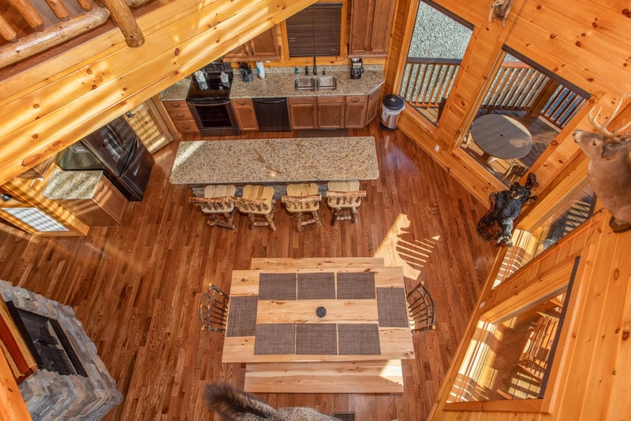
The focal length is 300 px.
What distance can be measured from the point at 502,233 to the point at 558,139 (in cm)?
123

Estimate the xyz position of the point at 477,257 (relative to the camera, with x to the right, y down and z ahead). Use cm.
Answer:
(235, 68, 440)

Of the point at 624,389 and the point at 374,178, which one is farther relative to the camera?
the point at 374,178

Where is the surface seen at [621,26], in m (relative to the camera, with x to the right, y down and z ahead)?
(2.51, -1.51, 2.49)

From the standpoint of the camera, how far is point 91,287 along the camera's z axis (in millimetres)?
4355

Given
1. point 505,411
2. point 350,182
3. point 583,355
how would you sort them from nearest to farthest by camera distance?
point 583,355, point 505,411, point 350,182

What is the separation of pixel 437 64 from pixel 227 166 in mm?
4112

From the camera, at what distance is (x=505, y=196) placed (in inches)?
145

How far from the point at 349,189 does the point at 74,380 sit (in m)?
3.74

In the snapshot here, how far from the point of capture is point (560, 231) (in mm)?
3203

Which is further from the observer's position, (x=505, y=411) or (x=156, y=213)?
(x=156, y=213)

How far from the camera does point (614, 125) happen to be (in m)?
2.78

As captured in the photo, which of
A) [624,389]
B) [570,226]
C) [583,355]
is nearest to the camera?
[624,389]

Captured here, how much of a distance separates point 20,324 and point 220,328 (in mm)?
1641

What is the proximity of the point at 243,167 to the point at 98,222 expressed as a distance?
258 centimetres

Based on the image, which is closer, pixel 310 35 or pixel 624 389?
pixel 624 389

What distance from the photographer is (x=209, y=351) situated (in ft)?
12.7

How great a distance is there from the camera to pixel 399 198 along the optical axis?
5.01 meters

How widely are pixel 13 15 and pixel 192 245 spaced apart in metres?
3.18

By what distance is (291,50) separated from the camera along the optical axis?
513 cm

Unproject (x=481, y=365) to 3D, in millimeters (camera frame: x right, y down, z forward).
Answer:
(1720, 1602, 3148)

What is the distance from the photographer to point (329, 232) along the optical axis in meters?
4.74

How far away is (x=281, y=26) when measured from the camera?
15.8 ft
